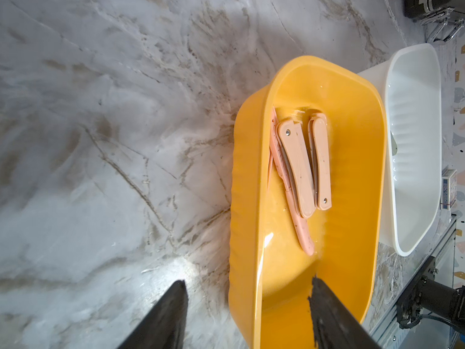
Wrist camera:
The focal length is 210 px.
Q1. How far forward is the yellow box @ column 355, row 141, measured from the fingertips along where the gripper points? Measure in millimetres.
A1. 158

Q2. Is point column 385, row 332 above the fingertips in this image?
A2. no

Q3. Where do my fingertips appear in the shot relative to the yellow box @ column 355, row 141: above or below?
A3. below

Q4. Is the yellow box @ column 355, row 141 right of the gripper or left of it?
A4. right

